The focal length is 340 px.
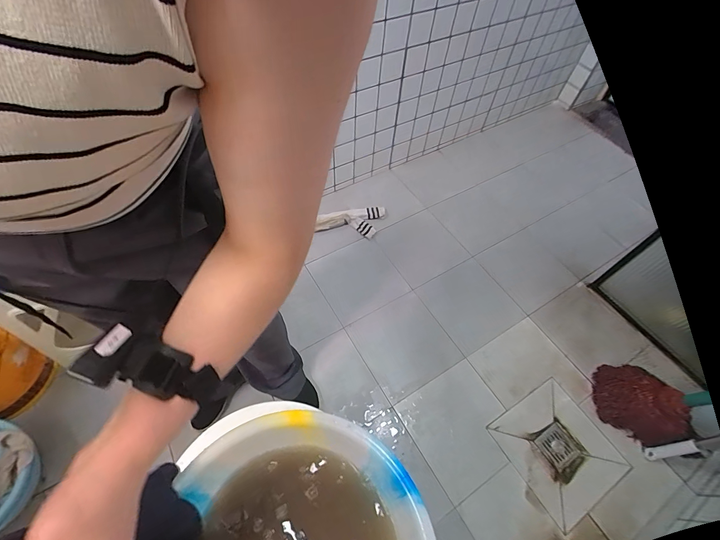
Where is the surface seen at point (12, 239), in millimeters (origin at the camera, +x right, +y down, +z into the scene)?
(-323, -29, 312)

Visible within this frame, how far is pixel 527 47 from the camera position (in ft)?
4.123

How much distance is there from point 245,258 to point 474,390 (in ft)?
3.264

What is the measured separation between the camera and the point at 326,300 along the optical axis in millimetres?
1195

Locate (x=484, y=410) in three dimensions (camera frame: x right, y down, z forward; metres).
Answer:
(0.381, 0.432, 1.035)

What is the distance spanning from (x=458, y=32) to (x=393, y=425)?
1.269m

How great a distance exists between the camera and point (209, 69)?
0.497ft

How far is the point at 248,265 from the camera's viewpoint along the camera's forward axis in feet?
0.903

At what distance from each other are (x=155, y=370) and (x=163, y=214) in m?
0.199

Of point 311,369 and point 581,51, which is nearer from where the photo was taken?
point 311,369

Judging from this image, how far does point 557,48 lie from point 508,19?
29.2 centimetres

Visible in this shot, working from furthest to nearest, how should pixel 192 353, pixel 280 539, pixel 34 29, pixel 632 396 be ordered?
pixel 632 396, pixel 280 539, pixel 192 353, pixel 34 29

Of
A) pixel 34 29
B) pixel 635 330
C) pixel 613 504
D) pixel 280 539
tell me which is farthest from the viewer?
pixel 635 330

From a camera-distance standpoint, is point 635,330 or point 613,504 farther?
point 635,330

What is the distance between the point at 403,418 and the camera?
1.001 metres

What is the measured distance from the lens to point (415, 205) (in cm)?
145.2

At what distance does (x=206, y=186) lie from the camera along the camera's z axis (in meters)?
0.416

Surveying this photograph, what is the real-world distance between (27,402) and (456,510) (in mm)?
1192

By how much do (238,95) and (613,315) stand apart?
152.6 cm

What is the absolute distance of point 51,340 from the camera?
0.848 meters

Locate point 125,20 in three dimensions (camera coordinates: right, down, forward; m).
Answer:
(-0.085, -0.091, 0.122)

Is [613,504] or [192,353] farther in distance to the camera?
[613,504]

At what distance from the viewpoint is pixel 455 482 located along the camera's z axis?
911mm
